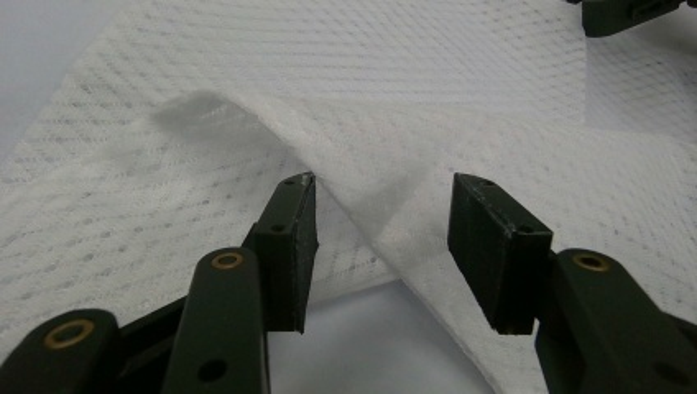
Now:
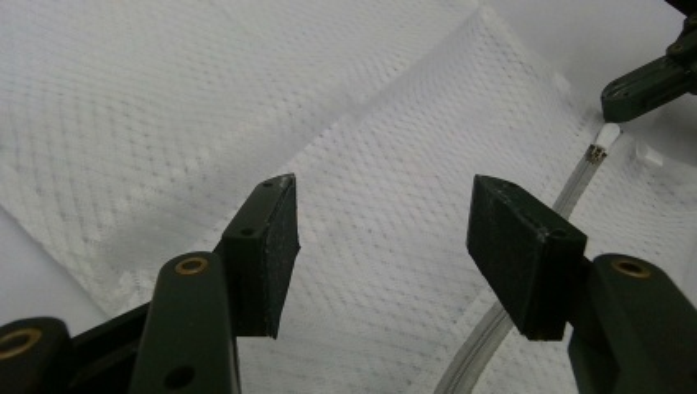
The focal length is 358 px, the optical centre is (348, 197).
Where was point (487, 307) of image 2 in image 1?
hidden
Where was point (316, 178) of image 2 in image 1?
[454, 136]
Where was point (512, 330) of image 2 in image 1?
hidden
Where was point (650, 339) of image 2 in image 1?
on the gripper
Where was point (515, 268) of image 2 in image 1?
on the gripper
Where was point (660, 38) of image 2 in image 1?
out of view
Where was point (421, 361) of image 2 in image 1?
hidden
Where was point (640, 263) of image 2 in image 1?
on the gripper
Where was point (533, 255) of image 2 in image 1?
on the gripper
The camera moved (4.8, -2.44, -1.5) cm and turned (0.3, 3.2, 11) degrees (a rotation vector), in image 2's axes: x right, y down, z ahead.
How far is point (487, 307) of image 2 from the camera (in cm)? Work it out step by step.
Same point in image 1: hidden, so can't triangulate
Estimated depth ≈ 16.9 cm
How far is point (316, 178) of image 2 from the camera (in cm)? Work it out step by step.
Same point in image 1: (454, 136)
Lens distortion: small
Corrected for the turn = (454, 136) rotated by (-0.3, -3.2, -11) degrees = (419, 122)
Shift in x = 419 − 316 = 103 px
Pixels from centre = 419 − 348 = 71 px
Depth = (focal length × move right − pixels from centre × move ahead) / shift = (358 × 4.8 − 71 × (-1.5)) / 103 = (1718.4 − (-106.5)) / 103 = 1824.9 / 103 = 17.7 cm
